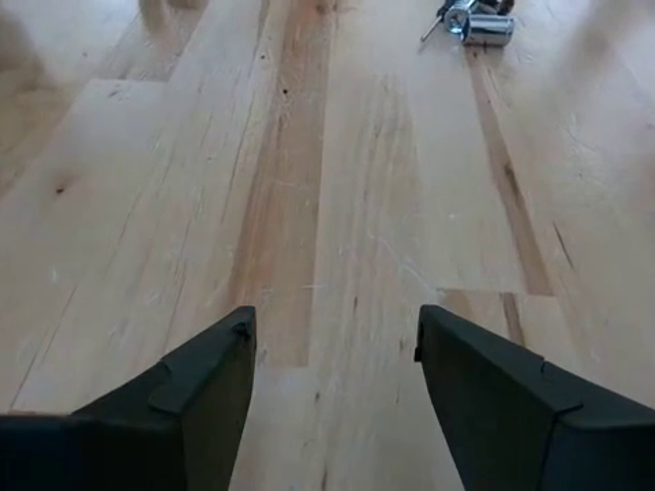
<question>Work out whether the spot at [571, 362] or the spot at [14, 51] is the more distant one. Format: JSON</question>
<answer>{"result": "spot at [14, 51]"}</answer>
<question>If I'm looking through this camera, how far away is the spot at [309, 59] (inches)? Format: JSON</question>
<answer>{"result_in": 10.3}</answer>
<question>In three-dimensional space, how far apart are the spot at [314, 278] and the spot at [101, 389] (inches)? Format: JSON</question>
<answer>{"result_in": 3.0}</answer>
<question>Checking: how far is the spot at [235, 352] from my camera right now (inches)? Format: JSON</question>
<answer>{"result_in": 3.1}</answer>
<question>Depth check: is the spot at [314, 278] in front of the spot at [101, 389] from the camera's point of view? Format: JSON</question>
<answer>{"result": false}</answer>
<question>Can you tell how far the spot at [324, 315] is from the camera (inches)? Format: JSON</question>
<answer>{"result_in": 5.9}</answer>
